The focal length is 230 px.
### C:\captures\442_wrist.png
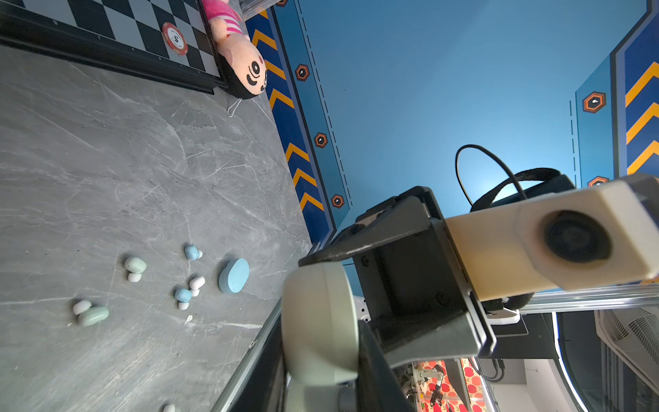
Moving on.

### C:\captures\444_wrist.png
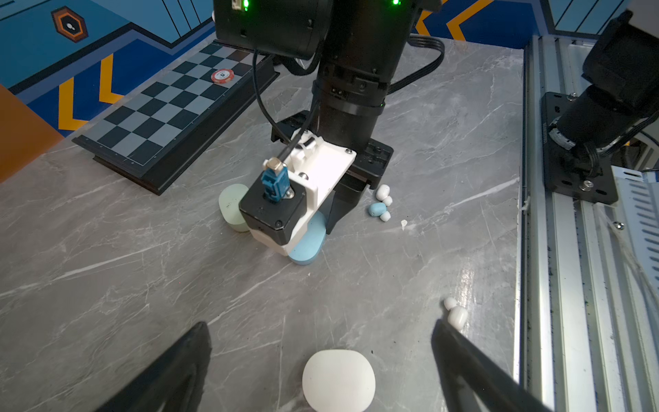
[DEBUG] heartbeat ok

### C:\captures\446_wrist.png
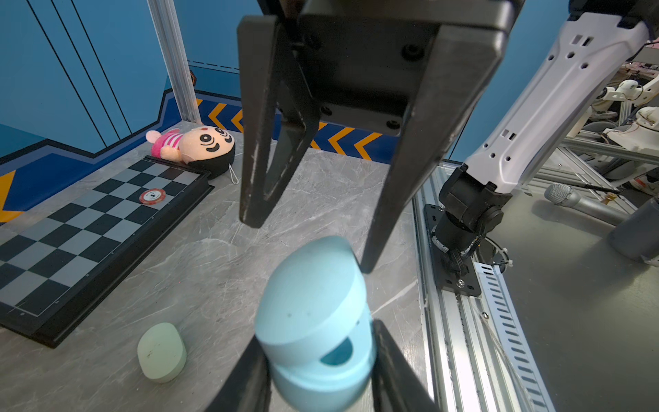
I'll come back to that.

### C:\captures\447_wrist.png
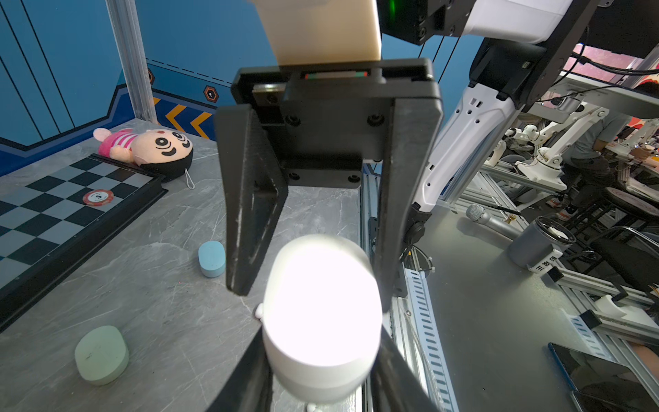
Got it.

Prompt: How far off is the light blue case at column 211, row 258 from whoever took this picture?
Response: 38.4 cm, roughly.

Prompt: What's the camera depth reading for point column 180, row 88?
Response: Depth: 69.8 cm.

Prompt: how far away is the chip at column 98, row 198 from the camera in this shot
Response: That's 40.1 cm.

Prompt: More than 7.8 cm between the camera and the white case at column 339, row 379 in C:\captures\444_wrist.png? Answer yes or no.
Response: yes

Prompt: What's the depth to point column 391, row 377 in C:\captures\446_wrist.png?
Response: I'd say 6.8 cm.

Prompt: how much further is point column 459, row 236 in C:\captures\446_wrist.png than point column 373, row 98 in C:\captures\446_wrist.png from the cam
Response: 27.9 cm.

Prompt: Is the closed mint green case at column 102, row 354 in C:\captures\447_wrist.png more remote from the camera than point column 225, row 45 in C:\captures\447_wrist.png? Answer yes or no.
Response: no

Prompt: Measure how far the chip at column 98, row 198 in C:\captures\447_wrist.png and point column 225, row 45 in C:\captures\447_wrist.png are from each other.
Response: Best guess: 46.5 cm.

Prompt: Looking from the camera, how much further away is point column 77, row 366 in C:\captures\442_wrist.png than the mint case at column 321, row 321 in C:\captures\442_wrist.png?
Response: Looks like 13.8 cm.

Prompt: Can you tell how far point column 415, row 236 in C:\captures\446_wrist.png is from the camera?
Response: Around 46.1 cm.

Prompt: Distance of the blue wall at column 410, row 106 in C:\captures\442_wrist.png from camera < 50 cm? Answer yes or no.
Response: no

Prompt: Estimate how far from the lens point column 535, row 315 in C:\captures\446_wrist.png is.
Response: About 36.3 cm from the camera.

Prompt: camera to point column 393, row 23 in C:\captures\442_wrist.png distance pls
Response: That's 61.9 cm.

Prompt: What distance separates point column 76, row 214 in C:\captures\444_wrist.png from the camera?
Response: That's 31.8 cm.

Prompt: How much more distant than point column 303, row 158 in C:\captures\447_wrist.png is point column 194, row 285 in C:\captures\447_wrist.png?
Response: It's 22.2 cm farther away.

